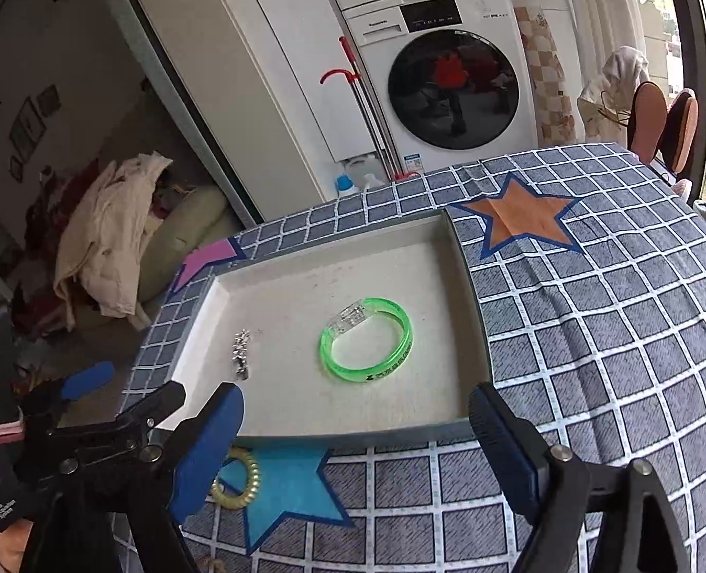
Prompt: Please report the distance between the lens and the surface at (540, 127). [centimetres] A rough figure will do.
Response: About 106 cm

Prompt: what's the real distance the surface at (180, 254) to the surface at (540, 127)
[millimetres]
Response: About 1428 mm

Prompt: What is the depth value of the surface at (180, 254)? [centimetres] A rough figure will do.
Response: About 89 cm

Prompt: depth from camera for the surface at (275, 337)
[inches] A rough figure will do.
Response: About 12 in

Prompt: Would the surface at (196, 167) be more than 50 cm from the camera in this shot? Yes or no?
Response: Yes

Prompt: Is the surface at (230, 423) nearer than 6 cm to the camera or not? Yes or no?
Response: No

